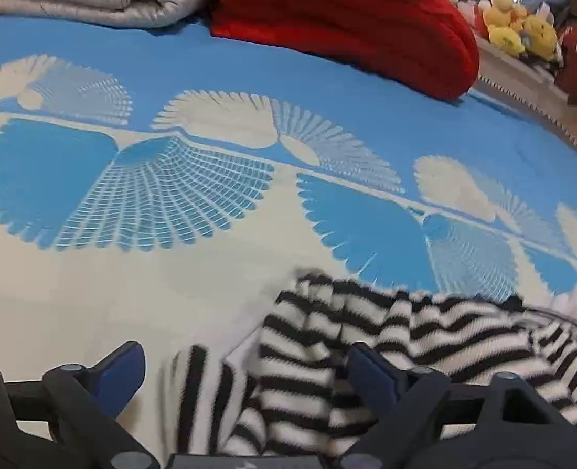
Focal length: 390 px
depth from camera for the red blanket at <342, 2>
62.5 centimeters.
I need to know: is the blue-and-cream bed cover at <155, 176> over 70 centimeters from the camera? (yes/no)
No.
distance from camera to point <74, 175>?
28.7 centimeters.
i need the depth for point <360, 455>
6.2 centimeters.
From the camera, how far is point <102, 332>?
20.3 centimeters.
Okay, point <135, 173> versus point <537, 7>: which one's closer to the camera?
Point <135, 173>.
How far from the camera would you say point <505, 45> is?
115.9 centimeters.
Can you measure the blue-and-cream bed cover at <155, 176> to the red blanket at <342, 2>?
53.4 centimeters.
